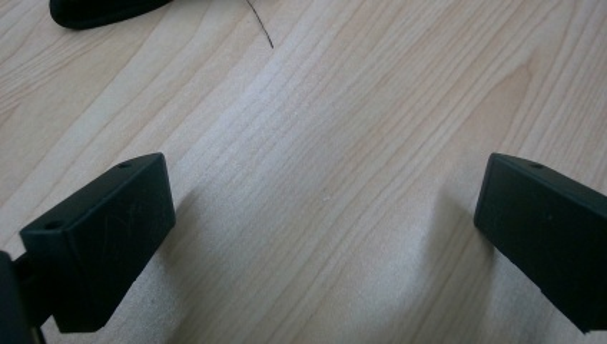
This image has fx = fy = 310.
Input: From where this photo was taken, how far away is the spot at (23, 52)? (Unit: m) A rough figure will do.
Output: Roughly 0.12 m.
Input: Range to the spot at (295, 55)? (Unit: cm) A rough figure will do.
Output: About 12 cm.
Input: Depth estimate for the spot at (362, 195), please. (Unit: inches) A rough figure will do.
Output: I'd say 4 in.
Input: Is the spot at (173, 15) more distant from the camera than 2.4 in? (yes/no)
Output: Yes.
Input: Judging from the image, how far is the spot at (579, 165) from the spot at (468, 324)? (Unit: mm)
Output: About 67 mm apart.
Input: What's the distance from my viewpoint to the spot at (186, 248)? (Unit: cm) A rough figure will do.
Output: It's roughly 9 cm from the lens.
